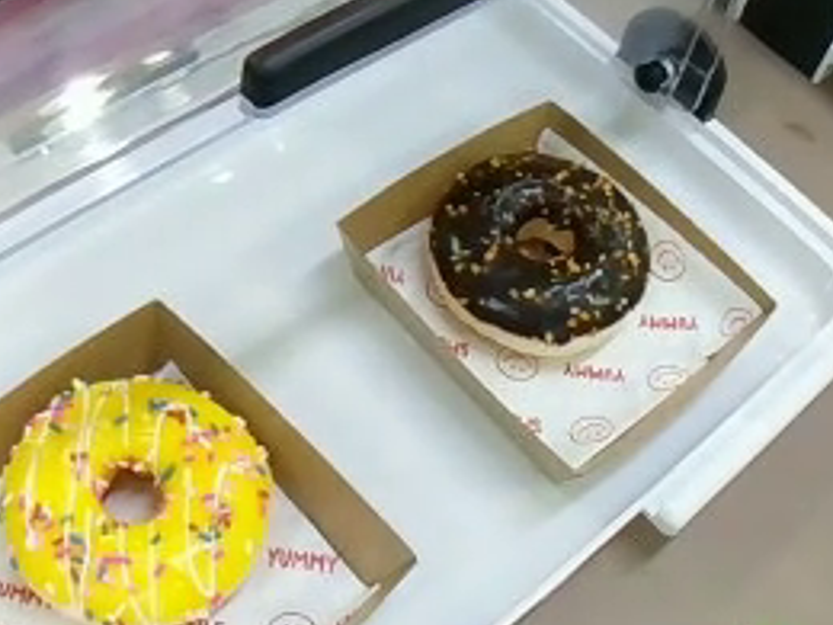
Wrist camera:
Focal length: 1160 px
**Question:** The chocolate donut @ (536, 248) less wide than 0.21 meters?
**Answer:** Yes.

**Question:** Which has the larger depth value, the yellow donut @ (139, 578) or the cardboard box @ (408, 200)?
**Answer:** The cardboard box.

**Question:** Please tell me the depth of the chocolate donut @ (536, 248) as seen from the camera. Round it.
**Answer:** 19 inches.

